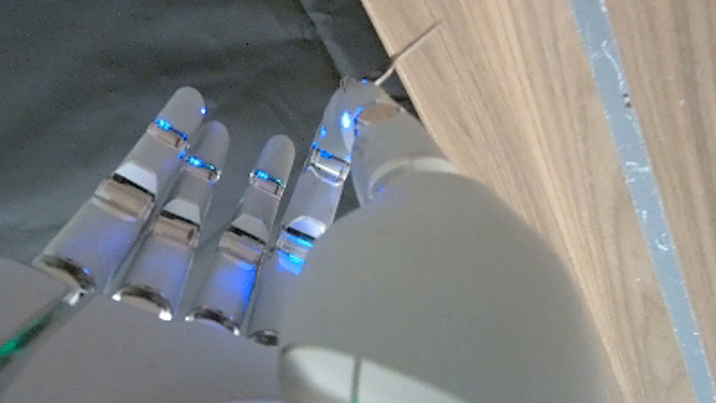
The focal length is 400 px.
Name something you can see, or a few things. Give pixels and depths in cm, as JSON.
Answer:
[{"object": "key", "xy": [407, 47], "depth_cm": 41.8}]

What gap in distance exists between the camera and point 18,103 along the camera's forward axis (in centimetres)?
34.4

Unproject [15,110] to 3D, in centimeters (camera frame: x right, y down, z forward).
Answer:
(-34.2, -8.5, 34.4)

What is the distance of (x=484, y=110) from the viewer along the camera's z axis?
0.382 m

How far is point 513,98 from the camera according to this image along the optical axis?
337mm

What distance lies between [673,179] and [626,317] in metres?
0.190

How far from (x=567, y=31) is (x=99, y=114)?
401 mm

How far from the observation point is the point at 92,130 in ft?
1.240

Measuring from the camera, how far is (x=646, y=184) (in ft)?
0.930

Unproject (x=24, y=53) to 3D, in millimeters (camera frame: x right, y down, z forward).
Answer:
(-323, -135, 339)

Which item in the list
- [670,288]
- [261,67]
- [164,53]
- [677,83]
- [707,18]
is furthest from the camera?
[261,67]

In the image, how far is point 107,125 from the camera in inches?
15.04

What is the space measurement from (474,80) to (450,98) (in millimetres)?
54

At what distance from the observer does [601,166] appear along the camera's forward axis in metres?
0.306

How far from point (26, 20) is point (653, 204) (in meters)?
0.523

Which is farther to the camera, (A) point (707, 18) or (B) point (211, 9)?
(B) point (211, 9)

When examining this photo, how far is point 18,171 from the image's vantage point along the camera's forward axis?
1.180ft

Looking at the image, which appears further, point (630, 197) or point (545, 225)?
point (545, 225)
